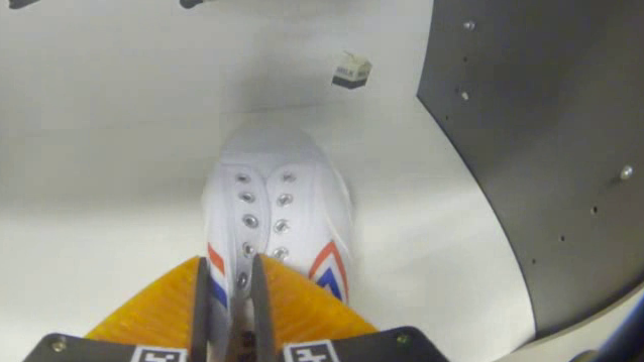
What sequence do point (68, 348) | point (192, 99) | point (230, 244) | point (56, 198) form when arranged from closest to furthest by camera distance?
point (68, 348)
point (230, 244)
point (56, 198)
point (192, 99)

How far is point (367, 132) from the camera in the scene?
275 millimetres

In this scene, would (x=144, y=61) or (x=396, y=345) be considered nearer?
(x=396, y=345)

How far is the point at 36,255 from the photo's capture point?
16.4 cm

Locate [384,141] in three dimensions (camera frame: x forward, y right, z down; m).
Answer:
(0.269, 0.053, -0.035)

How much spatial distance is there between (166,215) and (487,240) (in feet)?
0.760

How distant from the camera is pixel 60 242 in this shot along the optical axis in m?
0.176

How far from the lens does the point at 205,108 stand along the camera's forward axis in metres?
0.273

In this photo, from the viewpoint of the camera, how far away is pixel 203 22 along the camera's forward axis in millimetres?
205

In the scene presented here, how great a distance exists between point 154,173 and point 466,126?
25.4 centimetres

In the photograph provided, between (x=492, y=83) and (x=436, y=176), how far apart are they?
0.296ft

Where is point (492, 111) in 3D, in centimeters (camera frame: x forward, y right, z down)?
(20.8, 12.7, -4.8)

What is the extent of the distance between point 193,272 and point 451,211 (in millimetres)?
181

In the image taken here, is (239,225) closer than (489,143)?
Yes

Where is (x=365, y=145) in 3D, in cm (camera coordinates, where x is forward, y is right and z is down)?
(26.6, 3.7, -3.1)

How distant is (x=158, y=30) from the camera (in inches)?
7.85

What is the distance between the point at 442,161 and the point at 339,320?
0.621 ft

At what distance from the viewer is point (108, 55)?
0.203 m

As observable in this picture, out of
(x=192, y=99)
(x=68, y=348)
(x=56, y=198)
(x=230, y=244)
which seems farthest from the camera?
(x=192, y=99)

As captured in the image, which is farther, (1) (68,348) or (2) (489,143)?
(2) (489,143)

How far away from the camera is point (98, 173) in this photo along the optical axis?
0.221 meters

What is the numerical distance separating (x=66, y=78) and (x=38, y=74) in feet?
0.100

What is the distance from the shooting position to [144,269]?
0.589ft
